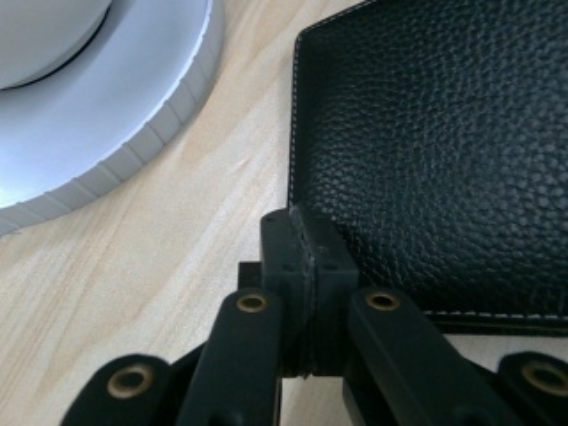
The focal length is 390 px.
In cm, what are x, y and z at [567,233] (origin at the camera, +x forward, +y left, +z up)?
(7.2, -5.1, -0.4)

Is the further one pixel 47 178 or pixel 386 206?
pixel 47 178

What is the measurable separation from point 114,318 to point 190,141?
0.217 ft

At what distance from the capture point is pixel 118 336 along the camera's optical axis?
0.12 meters

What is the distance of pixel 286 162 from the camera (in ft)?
0.43

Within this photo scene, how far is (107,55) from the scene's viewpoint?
13.9 cm

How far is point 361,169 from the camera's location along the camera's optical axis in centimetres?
9.4

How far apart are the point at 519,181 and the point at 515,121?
0.01 m

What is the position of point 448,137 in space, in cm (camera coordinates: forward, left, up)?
(8.6, -3.6, 1.6)

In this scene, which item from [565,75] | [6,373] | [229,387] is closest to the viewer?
[229,387]

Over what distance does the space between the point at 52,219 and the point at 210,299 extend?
67 mm

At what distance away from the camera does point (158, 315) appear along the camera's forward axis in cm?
11.9

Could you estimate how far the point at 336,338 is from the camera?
0.08 metres

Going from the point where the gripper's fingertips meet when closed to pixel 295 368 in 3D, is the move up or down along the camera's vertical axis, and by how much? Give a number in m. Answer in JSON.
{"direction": "down", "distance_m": 0.024}

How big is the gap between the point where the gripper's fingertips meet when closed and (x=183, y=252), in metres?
0.04

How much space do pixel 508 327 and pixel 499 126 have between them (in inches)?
1.57

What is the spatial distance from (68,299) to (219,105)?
86 mm

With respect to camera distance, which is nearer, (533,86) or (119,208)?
(533,86)

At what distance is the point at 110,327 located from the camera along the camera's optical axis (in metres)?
0.12

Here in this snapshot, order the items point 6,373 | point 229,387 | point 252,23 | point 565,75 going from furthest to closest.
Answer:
point 252,23, point 6,373, point 565,75, point 229,387

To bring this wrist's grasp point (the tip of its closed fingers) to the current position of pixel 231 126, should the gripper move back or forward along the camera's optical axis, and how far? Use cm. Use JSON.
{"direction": "forward", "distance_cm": 2.5}

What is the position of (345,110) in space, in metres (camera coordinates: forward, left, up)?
(0.100, -0.016, 0.026)

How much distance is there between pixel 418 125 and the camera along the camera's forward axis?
0.294 ft

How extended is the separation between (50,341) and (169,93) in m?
0.09

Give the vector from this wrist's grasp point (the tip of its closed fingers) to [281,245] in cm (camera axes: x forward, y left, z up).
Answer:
(-3.0, 0.4, 0.0)

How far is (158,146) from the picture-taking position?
136 mm

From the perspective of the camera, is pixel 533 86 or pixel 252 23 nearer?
pixel 533 86
